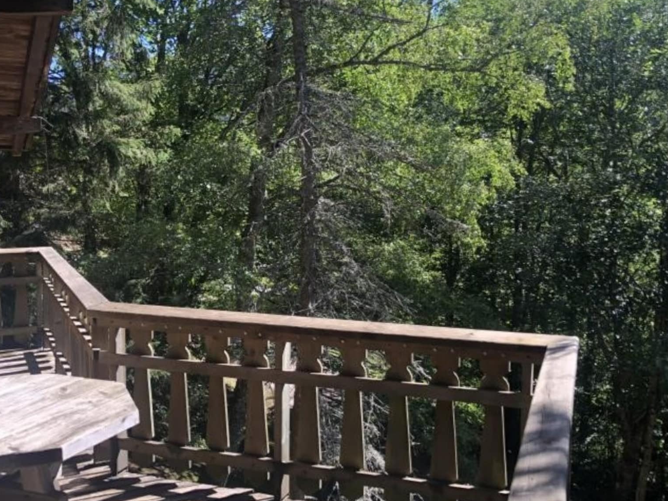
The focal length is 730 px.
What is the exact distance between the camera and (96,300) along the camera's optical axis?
374 centimetres

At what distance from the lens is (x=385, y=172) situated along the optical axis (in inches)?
396

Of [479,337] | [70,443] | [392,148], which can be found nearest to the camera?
[70,443]

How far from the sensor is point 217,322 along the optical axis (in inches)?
127

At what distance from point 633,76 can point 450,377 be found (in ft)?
40.1

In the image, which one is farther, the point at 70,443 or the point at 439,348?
the point at 439,348

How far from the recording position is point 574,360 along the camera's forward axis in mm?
2537

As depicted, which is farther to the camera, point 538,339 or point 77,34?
point 77,34

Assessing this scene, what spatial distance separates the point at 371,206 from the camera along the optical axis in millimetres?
10147

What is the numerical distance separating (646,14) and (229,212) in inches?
347

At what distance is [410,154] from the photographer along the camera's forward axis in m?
9.83

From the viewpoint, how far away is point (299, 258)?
978cm

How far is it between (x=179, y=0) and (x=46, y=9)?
1337cm

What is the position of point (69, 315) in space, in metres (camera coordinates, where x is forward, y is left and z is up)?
(4.36, 1.57, -0.39)

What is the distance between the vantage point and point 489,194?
11.3 m

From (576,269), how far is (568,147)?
3.81 metres

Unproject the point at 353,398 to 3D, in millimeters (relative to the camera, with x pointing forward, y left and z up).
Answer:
(3090, -85, -629)

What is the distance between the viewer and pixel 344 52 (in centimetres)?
1091

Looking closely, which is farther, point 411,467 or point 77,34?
point 77,34

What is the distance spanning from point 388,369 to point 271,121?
709cm

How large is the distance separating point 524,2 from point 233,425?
303 inches

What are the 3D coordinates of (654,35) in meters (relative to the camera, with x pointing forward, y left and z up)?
(13.18, -5.88, 3.94)

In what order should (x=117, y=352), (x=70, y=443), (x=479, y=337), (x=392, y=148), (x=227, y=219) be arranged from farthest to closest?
(x=227, y=219) → (x=392, y=148) → (x=117, y=352) → (x=479, y=337) → (x=70, y=443)
